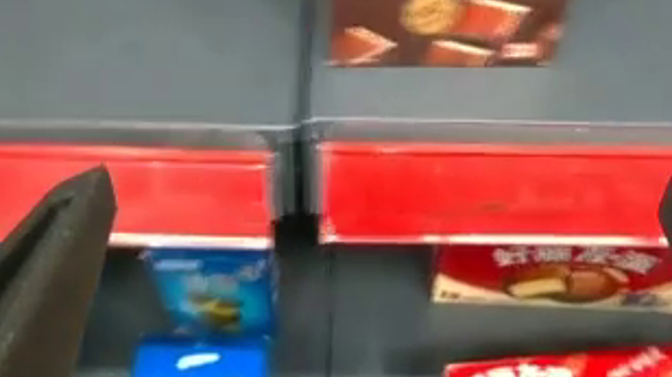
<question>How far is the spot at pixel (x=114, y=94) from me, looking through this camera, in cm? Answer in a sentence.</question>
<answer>Seen from the camera, the spot at pixel (x=114, y=94) lies at a depth of 29.0 centimeters.</answer>
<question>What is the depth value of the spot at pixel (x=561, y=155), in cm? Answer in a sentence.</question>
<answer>The depth of the spot at pixel (x=561, y=155) is 28.1 centimeters.</answer>
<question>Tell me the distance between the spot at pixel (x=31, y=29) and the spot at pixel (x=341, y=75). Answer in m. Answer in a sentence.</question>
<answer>A straight line from the spot at pixel (x=31, y=29) to the spot at pixel (x=341, y=75) would be 0.138 meters long.</answer>
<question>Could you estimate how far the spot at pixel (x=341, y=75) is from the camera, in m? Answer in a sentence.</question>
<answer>The spot at pixel (x=341, y=75) appears at a camera distance of 0.297 meters.</answer>
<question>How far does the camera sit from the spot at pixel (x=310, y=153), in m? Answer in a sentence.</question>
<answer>The z-distance from the camera to the spot at pixel (x=310, y=153) is 0.279 meters.</answer>
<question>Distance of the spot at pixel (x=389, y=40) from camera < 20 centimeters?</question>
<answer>no</answer>
